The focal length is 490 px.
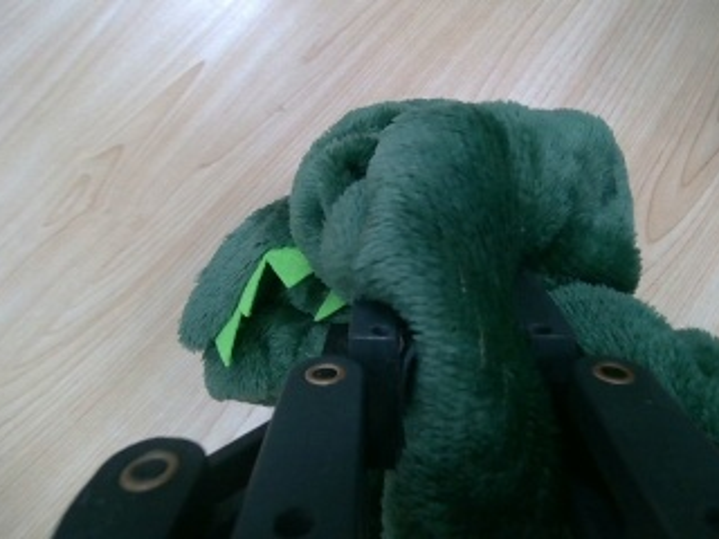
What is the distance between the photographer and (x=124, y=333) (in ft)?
0.84

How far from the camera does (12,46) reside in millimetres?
324

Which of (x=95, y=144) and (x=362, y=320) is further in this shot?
(x=95, y=144)

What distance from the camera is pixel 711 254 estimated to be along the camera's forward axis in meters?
0.23

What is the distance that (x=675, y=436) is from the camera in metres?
0.06

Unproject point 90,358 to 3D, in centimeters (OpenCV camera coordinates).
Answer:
(-13.4, 4.5, 25.3)

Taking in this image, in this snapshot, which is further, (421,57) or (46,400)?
(421,57)

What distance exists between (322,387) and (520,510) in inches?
1.27

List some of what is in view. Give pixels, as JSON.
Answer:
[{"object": "plush", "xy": [463, 259]}]

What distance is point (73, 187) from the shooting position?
0.28m

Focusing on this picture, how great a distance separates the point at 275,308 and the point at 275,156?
16.2 centimetres

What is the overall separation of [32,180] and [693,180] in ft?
1.21

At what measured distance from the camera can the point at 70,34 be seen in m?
0.32

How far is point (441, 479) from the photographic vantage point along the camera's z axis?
6.8cm

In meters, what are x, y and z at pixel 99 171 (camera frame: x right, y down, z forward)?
(-0.147, -0.056, 0.287)

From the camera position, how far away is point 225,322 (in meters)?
0.13

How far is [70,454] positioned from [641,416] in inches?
10.16

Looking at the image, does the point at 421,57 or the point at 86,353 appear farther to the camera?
the point at 421,57
